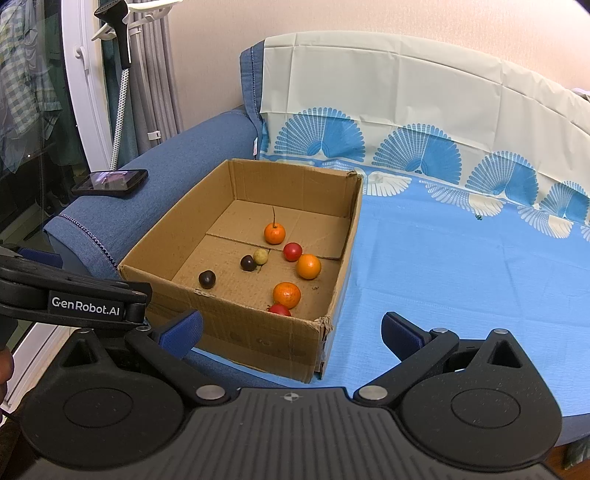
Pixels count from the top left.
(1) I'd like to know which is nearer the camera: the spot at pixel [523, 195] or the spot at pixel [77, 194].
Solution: Of the spot at pixel [523, 195] and the spot at pixel [77, 194], the shallower in depth is the spot at pixel [77, 194].
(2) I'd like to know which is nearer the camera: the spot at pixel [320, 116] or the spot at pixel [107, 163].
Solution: Of the spot at pixel [320, 116] and the spot at pixel [107, 163], the shallower in depth is the spot at pixel [320, 116].
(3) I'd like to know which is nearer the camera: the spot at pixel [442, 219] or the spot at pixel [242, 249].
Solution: Of the spot at pixel [442, 219] and the spot at pixel [242, 249], the shallower in depth is the spot at pixel [242, 249].
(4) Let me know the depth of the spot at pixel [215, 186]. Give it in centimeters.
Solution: From the lens, the spot at pixel [215, 186] is about 52.7 cm away.
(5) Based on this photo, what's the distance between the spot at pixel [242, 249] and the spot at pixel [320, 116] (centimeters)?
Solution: The spot at pixel [242, 249] and the spot at pixel [320, 116] sit about 48.0 cm from each other.
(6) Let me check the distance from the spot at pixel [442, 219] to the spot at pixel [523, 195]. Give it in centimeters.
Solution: The distance from the spot at pixel [442, 219] to the spot at pixel [523, 195] is 38.0 cm.
